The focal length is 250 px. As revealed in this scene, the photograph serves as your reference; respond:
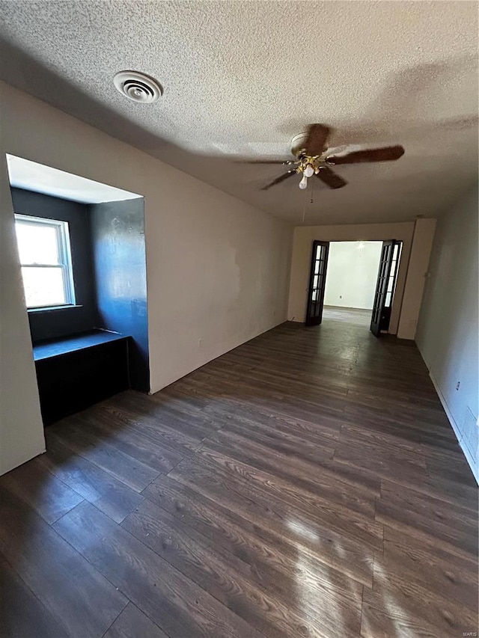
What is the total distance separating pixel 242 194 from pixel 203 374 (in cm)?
258

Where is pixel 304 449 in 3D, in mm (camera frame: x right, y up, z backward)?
(532, -1063, -2066)

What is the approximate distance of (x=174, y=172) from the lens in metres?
2.73

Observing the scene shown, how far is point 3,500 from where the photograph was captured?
155 cm

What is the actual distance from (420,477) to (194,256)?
117 inches

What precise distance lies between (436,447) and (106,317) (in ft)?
11.3

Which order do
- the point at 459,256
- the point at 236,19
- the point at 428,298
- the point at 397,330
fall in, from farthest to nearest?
the point at 397,330
the point at 428,298
the point at 459,256
the point at 236,19

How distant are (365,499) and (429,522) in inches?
13.4

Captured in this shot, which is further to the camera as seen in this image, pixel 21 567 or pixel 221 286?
pixel 221 286

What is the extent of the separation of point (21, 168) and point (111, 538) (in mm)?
2436

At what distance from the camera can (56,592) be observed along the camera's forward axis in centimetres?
113

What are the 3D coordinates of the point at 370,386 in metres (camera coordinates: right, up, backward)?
(1.63, -0.84, -3.16)

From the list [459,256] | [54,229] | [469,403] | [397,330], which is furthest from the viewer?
[397,330]

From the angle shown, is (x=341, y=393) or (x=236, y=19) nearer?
(x=236, y=19)

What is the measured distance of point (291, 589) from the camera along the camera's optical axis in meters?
1.17

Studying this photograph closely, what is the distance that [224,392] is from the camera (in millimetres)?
2943

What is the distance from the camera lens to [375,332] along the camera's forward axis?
554 centimetres

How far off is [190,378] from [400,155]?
305cm

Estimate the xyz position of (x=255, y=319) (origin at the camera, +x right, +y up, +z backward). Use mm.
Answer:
(319, 0, -5047)

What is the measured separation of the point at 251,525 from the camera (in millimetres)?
1450

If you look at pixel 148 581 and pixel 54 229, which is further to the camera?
pixel 54 229

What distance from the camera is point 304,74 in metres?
1.34

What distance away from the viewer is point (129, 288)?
106 inches
